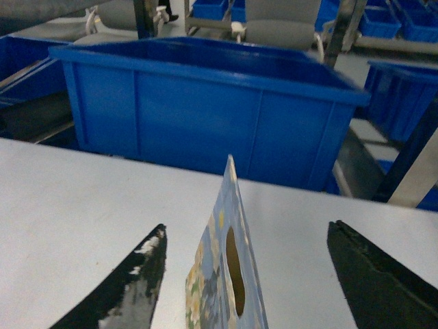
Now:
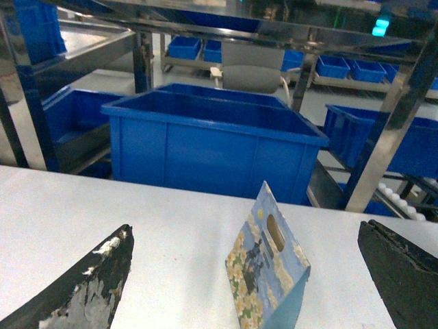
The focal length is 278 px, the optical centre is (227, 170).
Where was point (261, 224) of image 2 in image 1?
[221, 240]
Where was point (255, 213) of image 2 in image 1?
[217, 216]
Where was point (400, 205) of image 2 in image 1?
out of view
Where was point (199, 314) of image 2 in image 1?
out of view
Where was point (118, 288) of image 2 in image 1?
on the gripper
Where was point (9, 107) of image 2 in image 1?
out of view
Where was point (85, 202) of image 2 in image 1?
[16, 177]
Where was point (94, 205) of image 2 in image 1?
[27, 183]
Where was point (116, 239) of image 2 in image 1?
on the gripper
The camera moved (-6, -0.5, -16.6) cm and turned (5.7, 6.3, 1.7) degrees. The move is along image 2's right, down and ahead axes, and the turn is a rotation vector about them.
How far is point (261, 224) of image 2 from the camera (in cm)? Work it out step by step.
Match in image 1: (221, 240)
Lens distortion: small
Corrected for the turn = (221, 240) rotated by (-5.7, -6.3, -1.7) degrees = (192, 272)
Shift in x = 192 - 261 = -69 px
Pixels from centre = 192 - 227 = -35 px
Depth = (focal length · move right - pixels from centre · move ahead) / shift = (278 · (-6) - (-35) · (-16.6)) / (-69) = (-1668 - 581) / (-69) = -2249 / (-69) = 32.6 cm
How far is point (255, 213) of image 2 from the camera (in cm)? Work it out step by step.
Match in image 1: (217, 216)
Lens distortion: small
Corrected for the turn = (217, 216) rotated by (-5.7, -6.3, -1.7) degrees = (187, 246)
Shift in x = 187 - 255 = -68 px
Pixels from centre = 187 - 227 = -40 px
Depth = (focal length · move right - pixels from centre · move ahead) / shift = (278 · (-6) - (-40) · (-16.6)) / (-68) = (-1668 - 664) / (-68) = -2332 / (-68) = 34.3 cm
